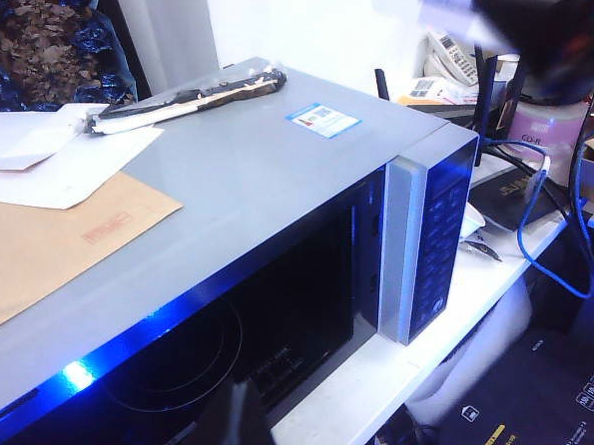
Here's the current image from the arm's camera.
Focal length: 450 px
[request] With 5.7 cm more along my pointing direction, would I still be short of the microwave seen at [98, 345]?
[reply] Yep
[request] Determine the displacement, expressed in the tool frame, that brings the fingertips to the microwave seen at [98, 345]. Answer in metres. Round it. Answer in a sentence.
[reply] Move the gripper 0.09 m left, 0.11 m down and 0.12 m forward.
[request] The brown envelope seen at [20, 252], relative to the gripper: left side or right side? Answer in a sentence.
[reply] To line up with the brown envelope seen at [20, 252], the gripper must shift left.
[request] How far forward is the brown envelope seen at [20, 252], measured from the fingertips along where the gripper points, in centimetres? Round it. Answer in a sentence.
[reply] For the fingertips to be even with the brown envelope seen at [20, 252], the arm must advance 20 cm.
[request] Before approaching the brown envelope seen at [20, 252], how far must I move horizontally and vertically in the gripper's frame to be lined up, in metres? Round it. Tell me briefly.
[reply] Move 0.18 m left and 0.10 m down.
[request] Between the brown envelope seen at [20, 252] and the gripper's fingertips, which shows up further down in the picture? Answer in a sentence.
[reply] The gripper's fingertips are further down in the picture.
